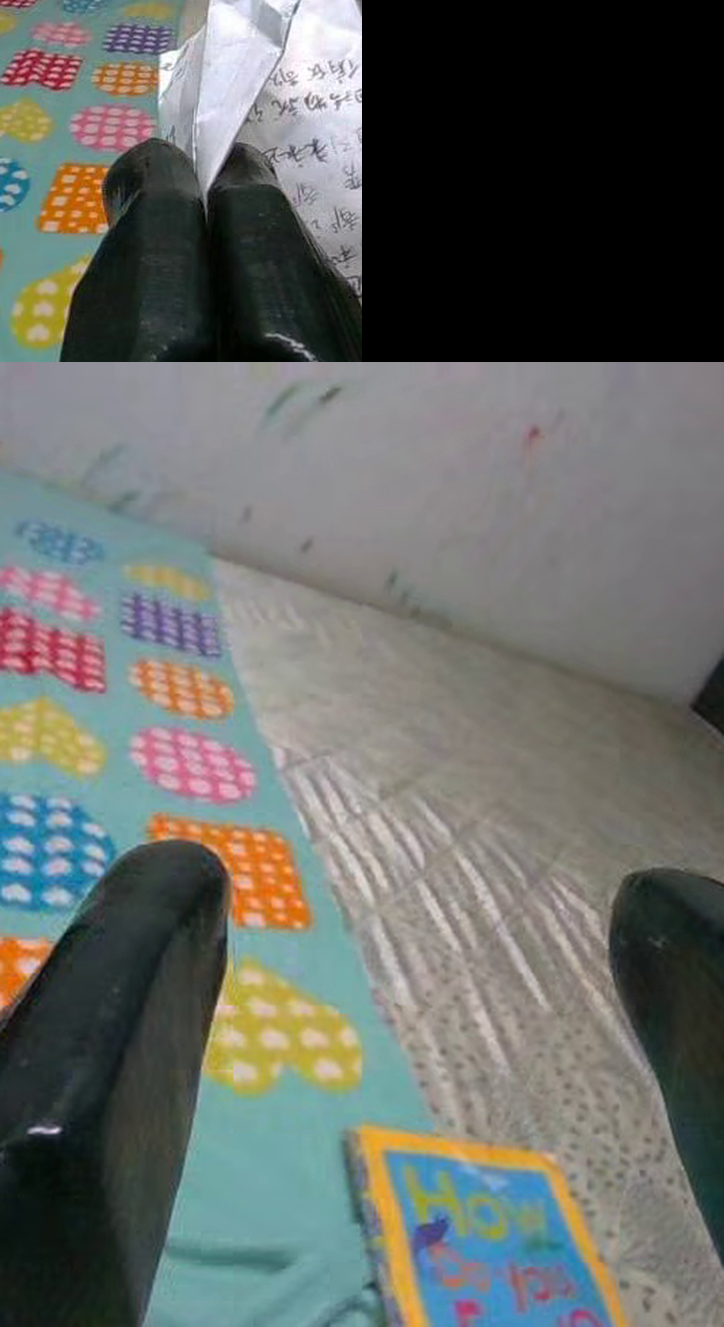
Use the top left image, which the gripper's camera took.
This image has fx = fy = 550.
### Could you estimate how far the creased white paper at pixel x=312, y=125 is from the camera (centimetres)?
Approx. 11.6 cm.

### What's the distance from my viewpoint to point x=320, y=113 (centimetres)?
Approx. 11.6 cm.

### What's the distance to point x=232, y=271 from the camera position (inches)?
Approx. 2.6 in.

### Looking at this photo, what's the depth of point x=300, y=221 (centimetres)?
Approx. 7.4 cm.

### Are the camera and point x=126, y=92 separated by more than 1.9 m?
No.

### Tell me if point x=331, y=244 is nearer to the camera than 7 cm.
No.

